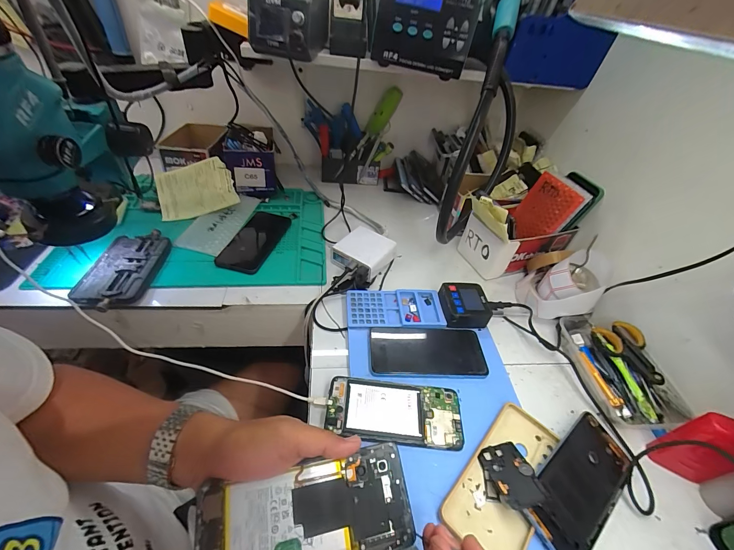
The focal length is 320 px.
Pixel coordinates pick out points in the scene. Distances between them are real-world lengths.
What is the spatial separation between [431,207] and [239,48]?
0.487m

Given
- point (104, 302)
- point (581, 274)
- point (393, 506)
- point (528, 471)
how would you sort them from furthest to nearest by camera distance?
point (581, 274) → point (104, 302) → point (528, 471) → point (393, 506)

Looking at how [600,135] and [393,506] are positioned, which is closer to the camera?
[393,506]

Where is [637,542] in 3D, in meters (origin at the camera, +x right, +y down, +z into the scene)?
(0.282, 0.280, 0.333)

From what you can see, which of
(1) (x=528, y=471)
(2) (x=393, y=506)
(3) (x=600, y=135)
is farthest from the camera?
(3) (x=600, y=135)

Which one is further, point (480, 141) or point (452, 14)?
point (480, 141)

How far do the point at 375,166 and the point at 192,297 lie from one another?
0.504 meters

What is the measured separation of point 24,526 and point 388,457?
0.251 metres

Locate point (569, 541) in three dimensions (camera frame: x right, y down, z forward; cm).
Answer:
(19.8, 26.1, 31.1)

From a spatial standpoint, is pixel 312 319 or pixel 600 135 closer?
pixel 312 319

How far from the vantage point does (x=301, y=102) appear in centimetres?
72.6

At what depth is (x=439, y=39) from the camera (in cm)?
49.0

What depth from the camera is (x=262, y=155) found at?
0.648 metres

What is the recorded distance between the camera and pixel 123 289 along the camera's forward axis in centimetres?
46.5

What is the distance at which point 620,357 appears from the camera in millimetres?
457

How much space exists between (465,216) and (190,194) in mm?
541

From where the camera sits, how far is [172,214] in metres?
0.630

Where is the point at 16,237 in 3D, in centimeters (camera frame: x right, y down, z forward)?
(-59.5, -6.4, 53.9)

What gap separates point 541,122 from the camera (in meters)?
0.750

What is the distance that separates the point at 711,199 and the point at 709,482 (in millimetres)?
609

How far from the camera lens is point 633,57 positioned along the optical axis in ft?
1.814

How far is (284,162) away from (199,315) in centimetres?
51.9

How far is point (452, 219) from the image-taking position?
2.183 ft
